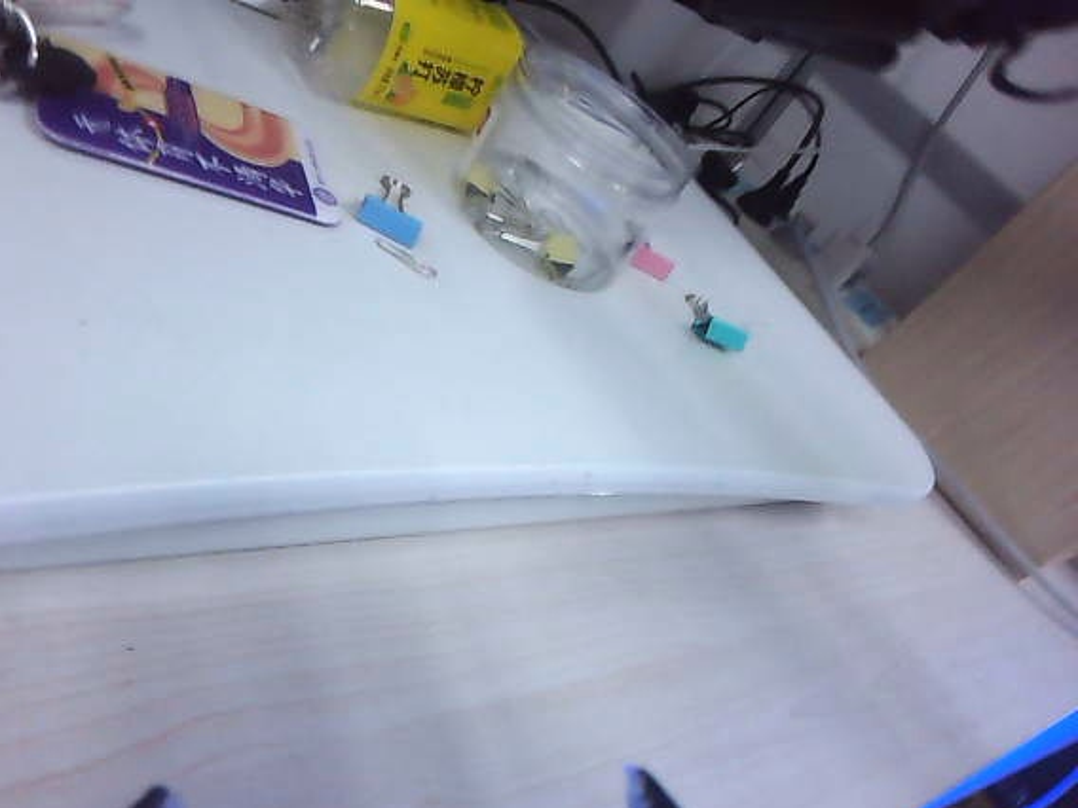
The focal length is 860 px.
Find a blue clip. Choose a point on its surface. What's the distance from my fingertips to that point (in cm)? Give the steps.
Where the fingertips would meet: pixel (402, 802), depth ≈ 9.5 cm
Blue clip: pixel (388, 219), depth ≈ 35.9 cm
Forward = object depth − fingertip depth = 35.9 − 9.5 = 26.4 cm
Right of the fingertips ≈ -3.2 cm
Down from the fingertips ≈ -13.7 cm
Straight-line distance = √(forward² + right² + down²) = √(26.4² + (-3.2)² + (-13.7)²) = 29.9 cm
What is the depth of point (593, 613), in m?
0.36
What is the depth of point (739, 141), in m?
0.81
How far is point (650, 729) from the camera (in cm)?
33.5
